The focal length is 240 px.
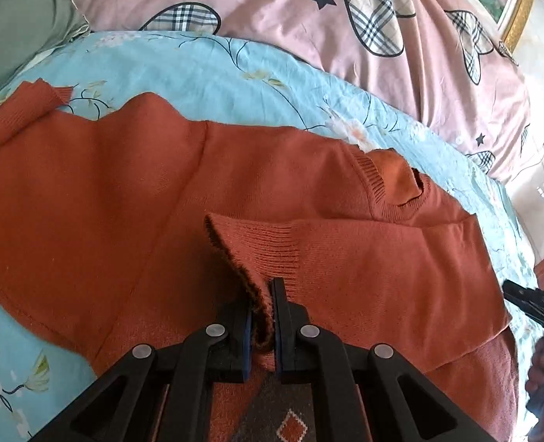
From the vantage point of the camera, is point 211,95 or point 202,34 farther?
point 202,34

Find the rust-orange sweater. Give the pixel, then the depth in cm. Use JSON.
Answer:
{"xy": [83, 202], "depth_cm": 12.1}

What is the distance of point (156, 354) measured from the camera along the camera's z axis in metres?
0.065

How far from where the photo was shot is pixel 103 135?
0.486ft

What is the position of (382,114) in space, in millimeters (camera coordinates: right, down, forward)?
(209, -199, 383)

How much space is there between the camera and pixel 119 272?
0.106 metres

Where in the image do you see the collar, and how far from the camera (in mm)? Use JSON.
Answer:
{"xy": [391, 186], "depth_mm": 244}

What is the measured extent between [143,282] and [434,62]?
579 mm

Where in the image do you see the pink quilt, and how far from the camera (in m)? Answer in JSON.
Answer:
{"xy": [345, 23], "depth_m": 0.278}

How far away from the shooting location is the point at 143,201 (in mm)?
131

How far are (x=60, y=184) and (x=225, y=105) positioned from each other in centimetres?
17.8

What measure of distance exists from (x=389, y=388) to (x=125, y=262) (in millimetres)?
130

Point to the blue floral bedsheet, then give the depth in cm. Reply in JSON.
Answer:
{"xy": [228, 73], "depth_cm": 26.3}

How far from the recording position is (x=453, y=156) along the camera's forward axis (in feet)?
1.480

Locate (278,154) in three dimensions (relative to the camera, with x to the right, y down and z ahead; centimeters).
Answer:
(0.5, -5.4, 19.3)

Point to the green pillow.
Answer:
(6,27)

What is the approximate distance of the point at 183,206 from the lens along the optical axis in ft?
0.458

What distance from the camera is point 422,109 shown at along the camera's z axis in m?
0.406

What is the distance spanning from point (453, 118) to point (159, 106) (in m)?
0.614

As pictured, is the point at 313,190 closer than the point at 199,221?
No

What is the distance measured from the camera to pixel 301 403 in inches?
4.14

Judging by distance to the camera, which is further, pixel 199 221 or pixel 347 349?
pixel 199 221
